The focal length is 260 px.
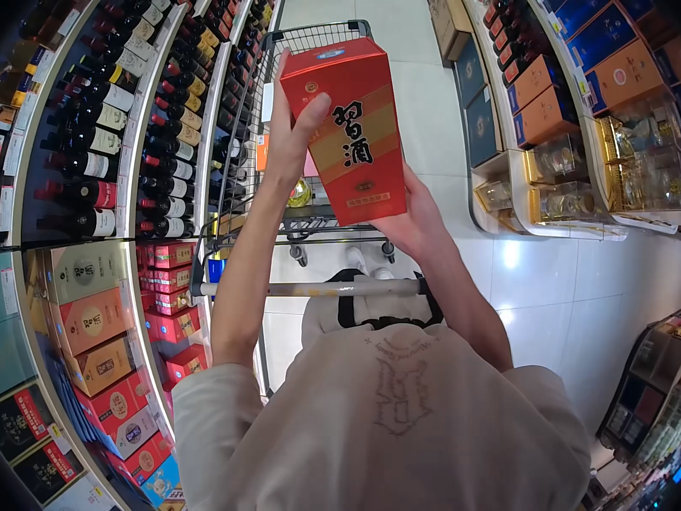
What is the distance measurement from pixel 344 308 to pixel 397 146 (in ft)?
1.072

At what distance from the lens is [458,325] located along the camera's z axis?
0.341 m

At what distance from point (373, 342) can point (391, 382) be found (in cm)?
5.6

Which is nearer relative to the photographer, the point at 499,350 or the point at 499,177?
the point at 499,350

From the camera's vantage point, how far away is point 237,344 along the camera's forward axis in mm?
328

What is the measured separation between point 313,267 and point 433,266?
44.19 inches

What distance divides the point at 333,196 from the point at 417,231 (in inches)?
4.57

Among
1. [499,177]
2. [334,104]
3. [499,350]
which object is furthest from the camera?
[499,177]

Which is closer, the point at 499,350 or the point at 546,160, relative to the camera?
the point at 499,350

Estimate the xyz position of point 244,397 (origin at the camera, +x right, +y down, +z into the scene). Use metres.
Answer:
(-0.113, 0.165, 0.258)

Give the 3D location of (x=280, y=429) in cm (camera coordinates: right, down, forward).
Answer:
(-6.0, 17.0, 21.2)

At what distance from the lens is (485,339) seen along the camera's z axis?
13.21 inches

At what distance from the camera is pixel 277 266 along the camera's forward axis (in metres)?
1.472

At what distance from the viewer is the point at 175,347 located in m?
1.068

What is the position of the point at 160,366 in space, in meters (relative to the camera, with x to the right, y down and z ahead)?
(-0.955, 0.586, 1.050)

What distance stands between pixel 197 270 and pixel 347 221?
375 millimetres

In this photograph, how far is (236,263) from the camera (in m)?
0.312

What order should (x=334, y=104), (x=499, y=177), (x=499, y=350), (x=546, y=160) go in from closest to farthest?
1. (x=334, y=104)
2. (x=499, y=350)
3. (x=546, y=160)
4. (x=499, y=177)

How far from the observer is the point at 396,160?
27.7 centimetres

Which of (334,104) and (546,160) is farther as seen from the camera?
(546,160)

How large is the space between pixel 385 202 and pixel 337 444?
28.4 cm

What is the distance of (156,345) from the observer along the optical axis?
1063 mm

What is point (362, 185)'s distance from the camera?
1.010 feet
